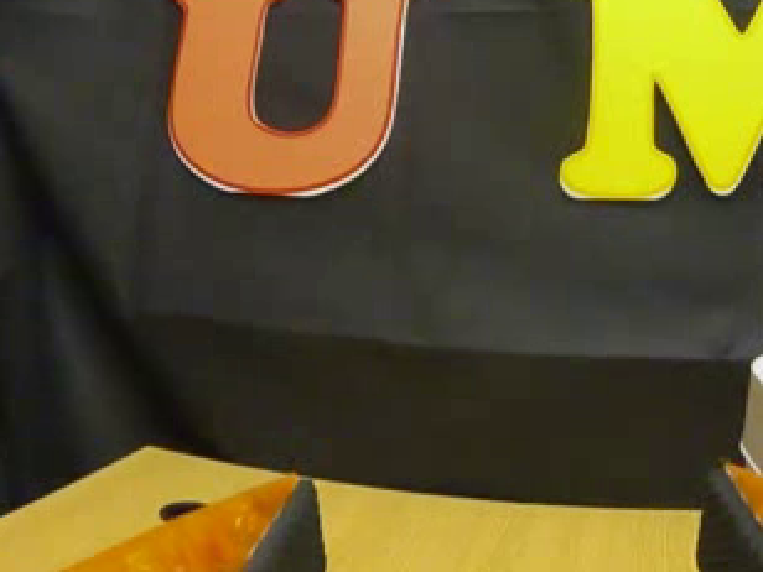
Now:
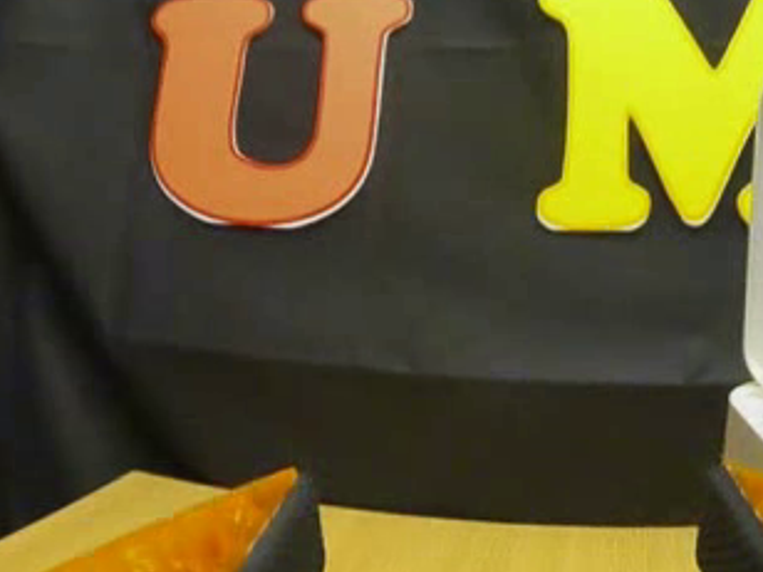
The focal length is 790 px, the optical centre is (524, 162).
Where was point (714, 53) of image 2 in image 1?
[742, 17]
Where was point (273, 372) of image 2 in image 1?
[289, 344]
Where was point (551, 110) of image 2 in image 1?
[575, 75]
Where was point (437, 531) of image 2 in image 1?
[450, 511]
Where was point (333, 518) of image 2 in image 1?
[339, 509]
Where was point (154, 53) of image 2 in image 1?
[174, 21]
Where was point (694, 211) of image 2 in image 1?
[722, 180]
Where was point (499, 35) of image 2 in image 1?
[521, 0]
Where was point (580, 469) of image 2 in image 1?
[601, 447]
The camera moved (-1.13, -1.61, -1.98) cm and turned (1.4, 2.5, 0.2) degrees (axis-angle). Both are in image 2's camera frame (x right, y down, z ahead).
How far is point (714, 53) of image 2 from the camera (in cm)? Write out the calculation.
In image 1: (742, 17)
Lens distortion: too large to triangulate
Depth by eye ≈ 75.9 cm
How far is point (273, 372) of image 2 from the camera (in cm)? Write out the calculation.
In image 1: (289, 344)
Lens distortion: too large to triangulate
Depth by eye ≈ 71.9 cm
